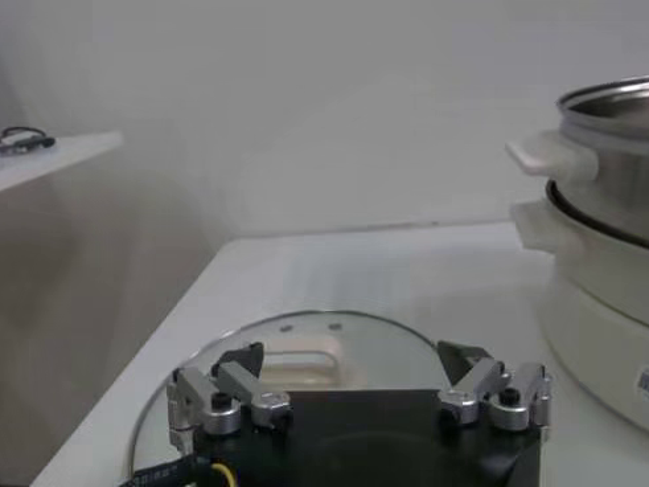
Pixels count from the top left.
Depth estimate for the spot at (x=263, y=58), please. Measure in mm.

635 mm.

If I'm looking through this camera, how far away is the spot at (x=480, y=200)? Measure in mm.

679 mm.

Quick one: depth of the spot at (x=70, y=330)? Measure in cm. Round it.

90 cm.

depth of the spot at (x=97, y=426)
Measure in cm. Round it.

39 cm.

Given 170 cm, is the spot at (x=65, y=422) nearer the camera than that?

Yep.

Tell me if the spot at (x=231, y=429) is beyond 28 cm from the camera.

Nope.

